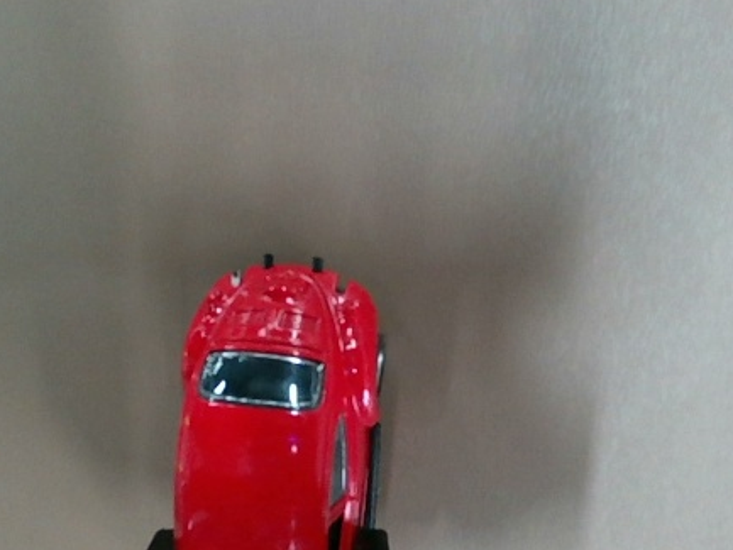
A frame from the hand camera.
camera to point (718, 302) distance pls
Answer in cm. 14.5 centimetres
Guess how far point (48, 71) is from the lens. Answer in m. 0.159 metres
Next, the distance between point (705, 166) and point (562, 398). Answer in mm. 57 millimetres
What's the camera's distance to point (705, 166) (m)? 0.140 metres
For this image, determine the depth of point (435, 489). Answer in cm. 16.3 centimetres
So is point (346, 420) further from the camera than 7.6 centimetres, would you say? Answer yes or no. Yes
